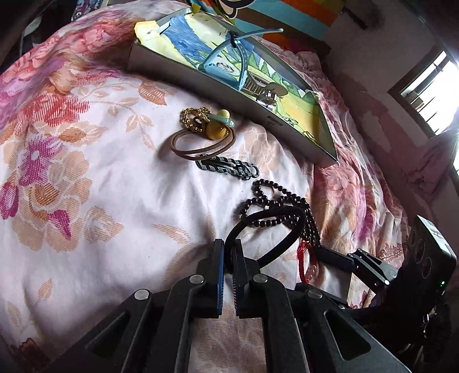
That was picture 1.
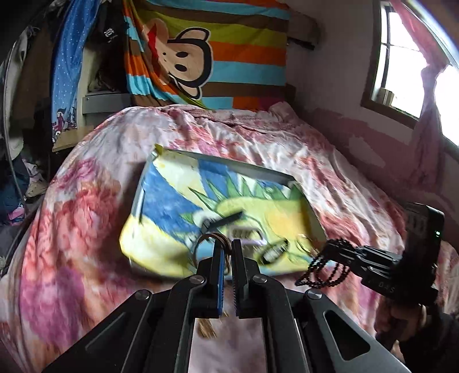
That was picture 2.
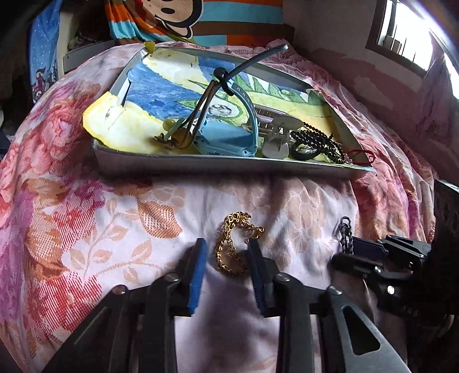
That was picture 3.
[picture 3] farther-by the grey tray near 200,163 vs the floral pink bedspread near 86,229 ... 4 cm.
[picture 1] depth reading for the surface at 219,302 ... 7 cm.
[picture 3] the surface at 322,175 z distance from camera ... 18 cm.
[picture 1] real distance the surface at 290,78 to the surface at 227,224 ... 40 cm.
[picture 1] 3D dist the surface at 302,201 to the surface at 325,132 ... 22 cm.
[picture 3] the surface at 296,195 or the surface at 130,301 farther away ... The surface at 296,195.
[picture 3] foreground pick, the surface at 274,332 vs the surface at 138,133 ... The surface at 274,332.
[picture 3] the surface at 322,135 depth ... 21 cm.
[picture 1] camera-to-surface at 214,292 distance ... 7 cm.
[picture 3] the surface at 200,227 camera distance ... 12 cm.
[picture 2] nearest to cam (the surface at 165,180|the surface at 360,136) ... The surface at 165,180.
